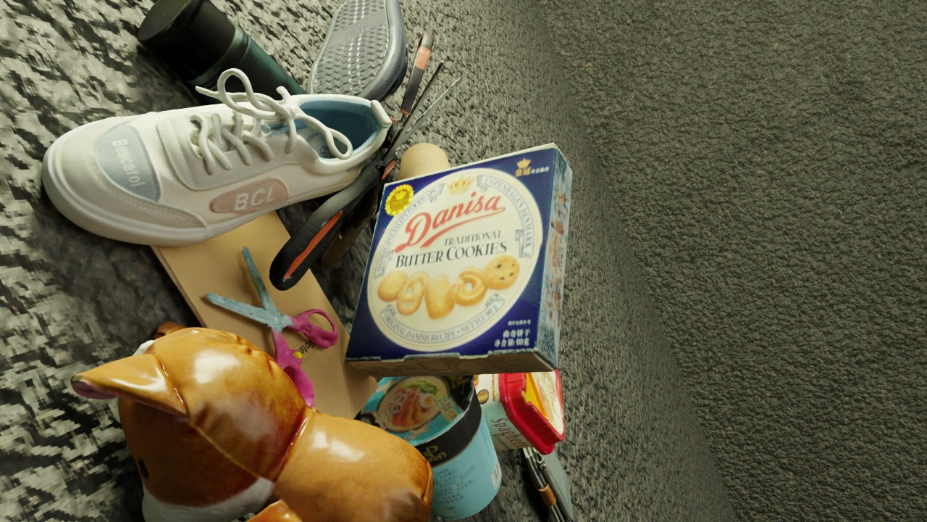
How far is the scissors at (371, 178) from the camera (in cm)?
52.7
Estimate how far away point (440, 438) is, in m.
0.548
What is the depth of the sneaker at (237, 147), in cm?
45.2
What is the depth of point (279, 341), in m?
0.488
